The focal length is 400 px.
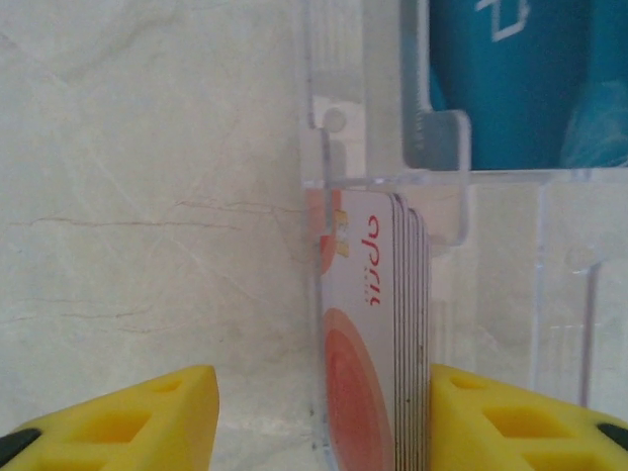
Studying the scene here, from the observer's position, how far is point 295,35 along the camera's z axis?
120 millimetres

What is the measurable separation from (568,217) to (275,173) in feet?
0.32

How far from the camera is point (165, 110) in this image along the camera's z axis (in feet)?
0.40

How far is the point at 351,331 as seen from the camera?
0.307ft

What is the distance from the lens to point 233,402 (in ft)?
0.45

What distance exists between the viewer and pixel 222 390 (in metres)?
0.14

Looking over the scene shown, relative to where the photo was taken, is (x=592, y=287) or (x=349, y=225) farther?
(x=592, y=287)

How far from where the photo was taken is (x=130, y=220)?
12.7cm

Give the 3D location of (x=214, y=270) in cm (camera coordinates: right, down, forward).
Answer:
(-3.3, 1.1, 13.0)

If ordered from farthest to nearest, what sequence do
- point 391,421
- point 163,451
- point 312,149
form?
1. point 312,149
2. point 391,421
3. point 163,451

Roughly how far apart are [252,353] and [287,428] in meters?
0.03

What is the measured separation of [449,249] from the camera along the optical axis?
0.13m

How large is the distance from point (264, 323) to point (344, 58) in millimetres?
89

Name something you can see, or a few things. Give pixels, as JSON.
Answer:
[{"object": "clear rack", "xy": [496, 255]}, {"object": "blue card", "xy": [516, 74]}]

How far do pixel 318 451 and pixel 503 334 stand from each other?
78 millimetres

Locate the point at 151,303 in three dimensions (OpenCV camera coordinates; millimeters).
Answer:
(-54, 23, 131)

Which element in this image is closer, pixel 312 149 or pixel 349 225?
pixel 349 225

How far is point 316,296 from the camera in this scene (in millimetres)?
133
